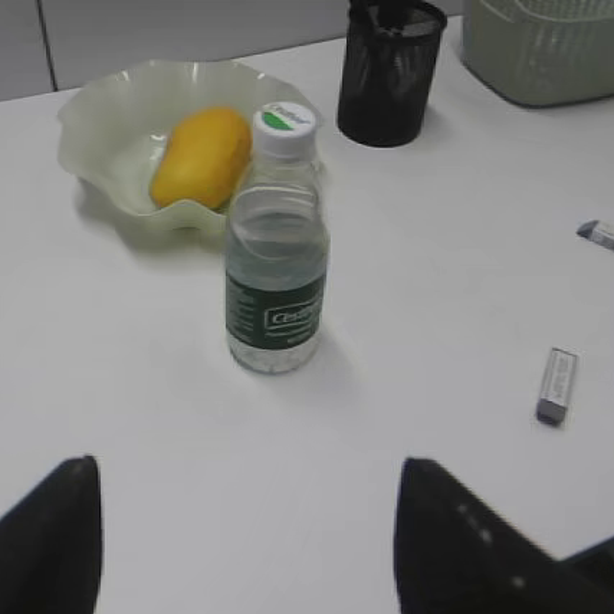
> width of the bottle, in millimeters? Just the number.
55
> How far does the bottle lie from the point of view of this shot, in millimeters? Just the number.
377
